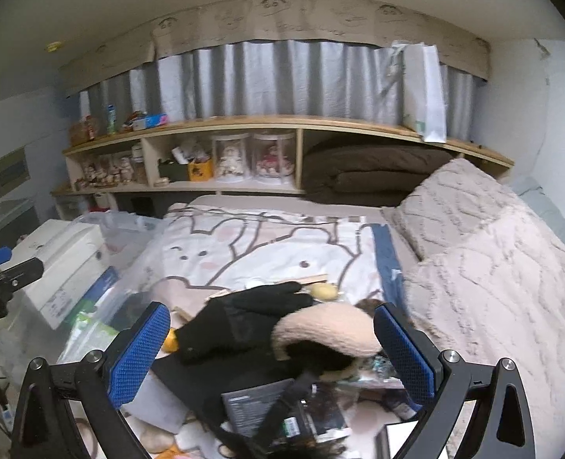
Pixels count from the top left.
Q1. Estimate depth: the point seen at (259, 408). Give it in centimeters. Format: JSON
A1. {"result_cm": 24.9}

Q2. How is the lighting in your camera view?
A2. Soft and fairly dim indoors

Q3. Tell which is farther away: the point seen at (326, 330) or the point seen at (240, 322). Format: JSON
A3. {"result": "point seen at (240, 322)"}

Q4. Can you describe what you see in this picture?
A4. A cluttered bedroom scene shows a pile of mixed items, including black fabric and a fuzzy beige item, in front of a bed with a patterned cover, with a wooden shelf and closed curtains behind it.

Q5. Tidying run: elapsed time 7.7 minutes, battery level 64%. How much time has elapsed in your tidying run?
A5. The elapsed time is 7.7 minutes.

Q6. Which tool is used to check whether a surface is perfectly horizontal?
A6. A spirit level

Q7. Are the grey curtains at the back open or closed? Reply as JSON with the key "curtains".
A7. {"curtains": "closed"}

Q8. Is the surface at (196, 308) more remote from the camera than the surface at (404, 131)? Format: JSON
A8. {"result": false}

